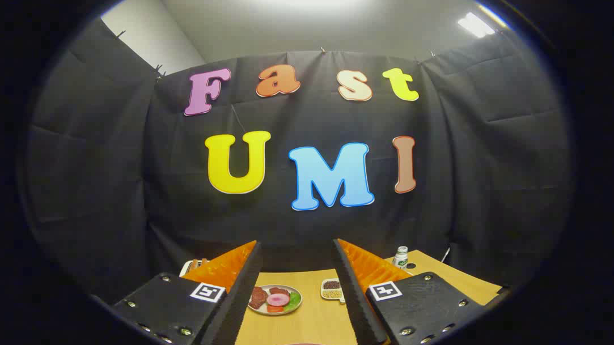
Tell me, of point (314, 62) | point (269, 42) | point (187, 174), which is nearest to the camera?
point (187, 174)

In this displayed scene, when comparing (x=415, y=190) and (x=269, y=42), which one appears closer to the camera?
(x=415, y=190)

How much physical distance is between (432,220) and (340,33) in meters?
2.16

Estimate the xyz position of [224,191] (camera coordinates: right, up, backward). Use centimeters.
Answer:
(-34.7, -9.6, -71.2)

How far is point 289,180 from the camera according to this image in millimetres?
741

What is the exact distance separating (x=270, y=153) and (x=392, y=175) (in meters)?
0.56

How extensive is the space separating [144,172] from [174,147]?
0.26m

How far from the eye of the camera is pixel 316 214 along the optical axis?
2.447 ft

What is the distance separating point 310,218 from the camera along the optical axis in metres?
0.74

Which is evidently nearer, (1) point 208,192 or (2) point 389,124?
(1) point 208,192

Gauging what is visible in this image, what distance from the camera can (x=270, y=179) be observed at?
0.73 meters

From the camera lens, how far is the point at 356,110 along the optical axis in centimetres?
78.3

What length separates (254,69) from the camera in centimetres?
75.9

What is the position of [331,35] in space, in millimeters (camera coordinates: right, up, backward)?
(292, 1710, -1433)

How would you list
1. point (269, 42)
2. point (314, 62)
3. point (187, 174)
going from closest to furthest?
point (187, 174) < point (314, 62) < point (269, 42)

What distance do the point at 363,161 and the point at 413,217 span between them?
1.455 feet

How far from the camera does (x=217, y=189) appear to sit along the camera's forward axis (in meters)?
0.71

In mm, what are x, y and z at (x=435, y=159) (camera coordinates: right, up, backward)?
(703, 72, -812)

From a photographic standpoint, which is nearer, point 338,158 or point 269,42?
point 338,158

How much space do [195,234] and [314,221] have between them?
561 mm

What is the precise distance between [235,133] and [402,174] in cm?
79.3

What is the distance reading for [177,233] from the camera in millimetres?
676

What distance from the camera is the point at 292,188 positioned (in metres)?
0.74
